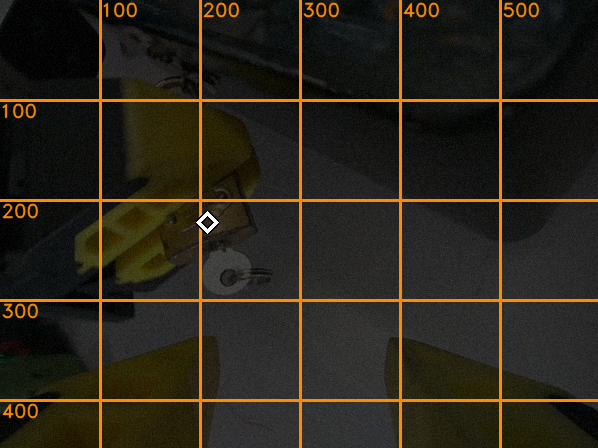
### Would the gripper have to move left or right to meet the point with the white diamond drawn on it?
Left, judging by the image.

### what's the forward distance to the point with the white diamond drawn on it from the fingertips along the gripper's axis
33 millimeters in the pointing direction.

